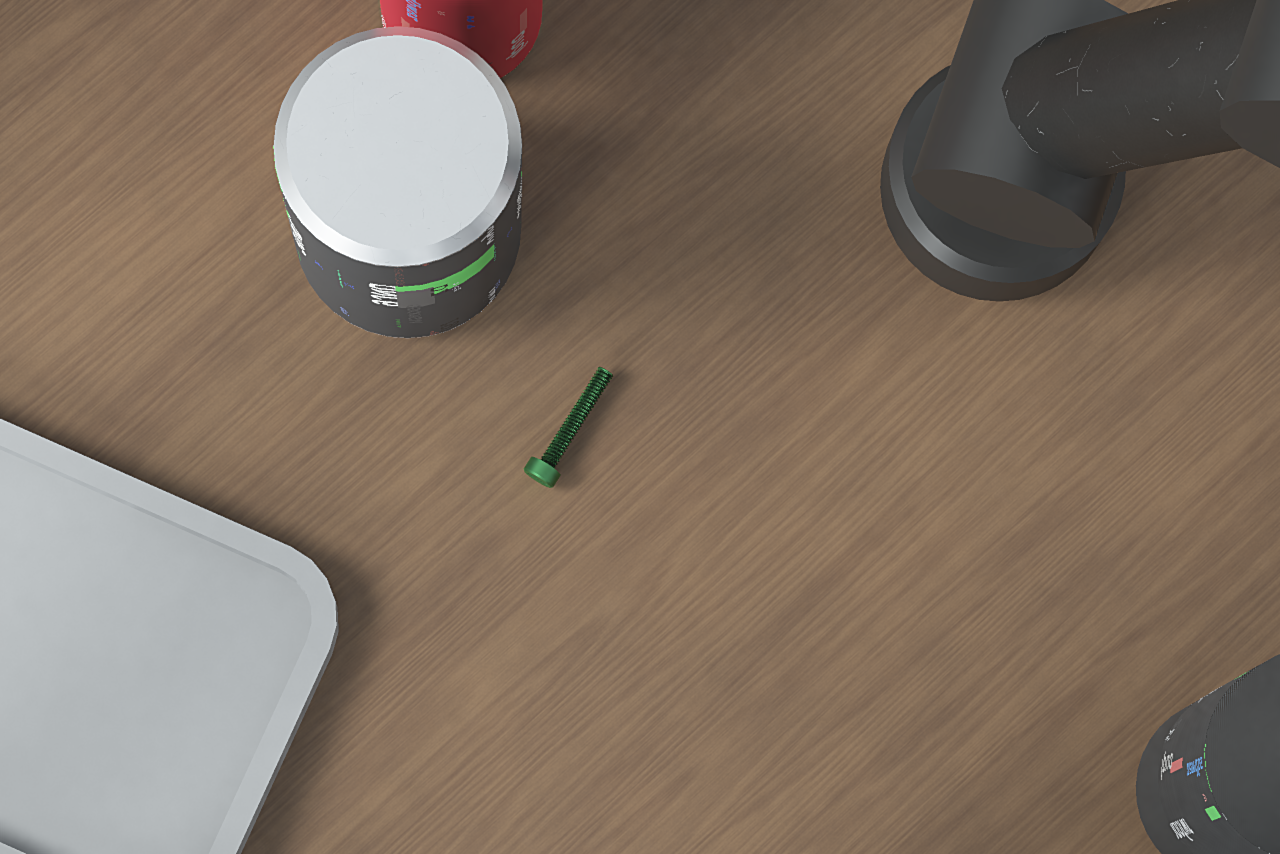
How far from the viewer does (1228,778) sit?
99.5 cm

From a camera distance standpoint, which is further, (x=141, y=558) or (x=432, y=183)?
(x=141, y=558)

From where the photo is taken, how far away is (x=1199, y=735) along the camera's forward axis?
103.4 cm

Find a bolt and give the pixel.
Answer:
(567, 431)

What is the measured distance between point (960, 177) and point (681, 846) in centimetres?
23.4

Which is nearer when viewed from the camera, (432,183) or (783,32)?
(432,183)

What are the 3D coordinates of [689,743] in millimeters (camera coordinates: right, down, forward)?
(16, 101, 1132)

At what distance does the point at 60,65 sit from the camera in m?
1.166

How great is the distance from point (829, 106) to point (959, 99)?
116mm

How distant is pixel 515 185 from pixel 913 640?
207 mm

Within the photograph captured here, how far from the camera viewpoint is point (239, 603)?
1132 millimetres

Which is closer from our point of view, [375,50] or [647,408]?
[375,50]

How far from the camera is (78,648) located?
3.699 feet

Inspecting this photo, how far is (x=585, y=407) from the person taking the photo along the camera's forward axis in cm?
114.2

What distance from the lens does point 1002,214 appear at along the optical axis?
1.078 m

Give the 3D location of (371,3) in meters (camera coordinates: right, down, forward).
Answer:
(-0.089, -0.141, 1.174)

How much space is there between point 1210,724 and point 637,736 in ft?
0.655

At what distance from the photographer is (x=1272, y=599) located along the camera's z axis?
3.764 feet
